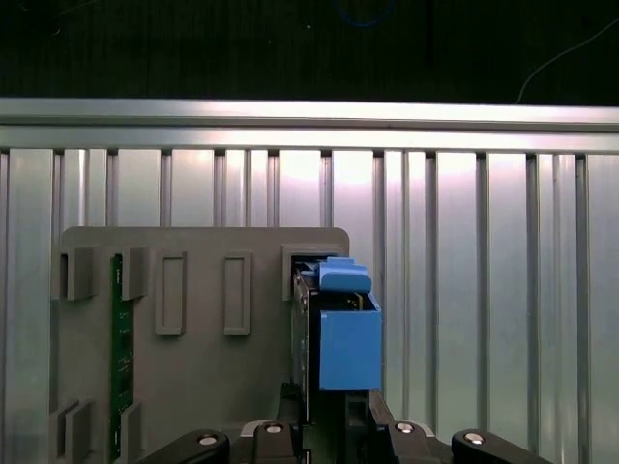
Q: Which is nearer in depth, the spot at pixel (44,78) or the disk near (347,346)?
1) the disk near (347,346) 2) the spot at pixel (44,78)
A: 1
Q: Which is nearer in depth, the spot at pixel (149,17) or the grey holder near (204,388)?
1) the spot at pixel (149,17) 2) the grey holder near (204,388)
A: 2
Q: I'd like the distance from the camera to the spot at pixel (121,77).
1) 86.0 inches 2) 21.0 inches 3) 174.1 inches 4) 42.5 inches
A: 4
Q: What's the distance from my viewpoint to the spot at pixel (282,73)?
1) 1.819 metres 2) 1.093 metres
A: 2
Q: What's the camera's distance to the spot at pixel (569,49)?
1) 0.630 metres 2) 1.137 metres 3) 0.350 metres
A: 2
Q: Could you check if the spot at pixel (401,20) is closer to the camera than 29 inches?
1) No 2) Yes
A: 1
